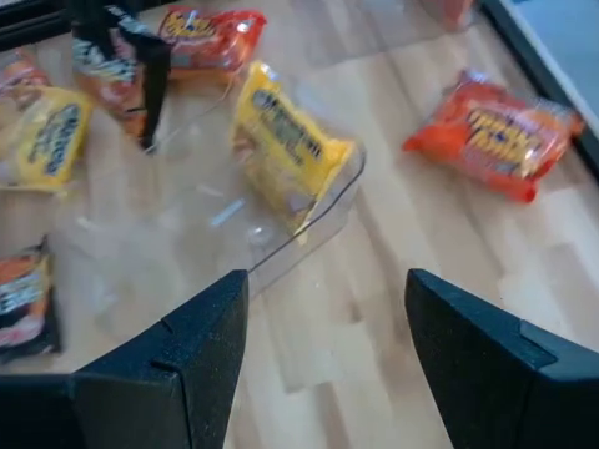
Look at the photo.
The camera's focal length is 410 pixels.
> How far is the spot at pixel (398, 203) from me, looking through this camera?
430 millimeters
> What distance separates the spot at pixel (562, 313) from the camera?
370 millimeters
> Check whether the distance from the camera to the spot at pixel (215, 141) is below 1000 millimeters.
yes
> More than 800 millimeters between the camera and the spot at pixel (224, 213)?
no
> Need the camera-distance difference: the spot at pixel (318, 51) minus the spot at pixel (85, 287).
94 millimeters
> I'm checking: the spot at pixel (174, 203) further than 350 millimeters from the camera?
yes
> For the log: distance between the spot at pixel (85, 287) and the spot at pixel (174, 203)?
130 millimeters
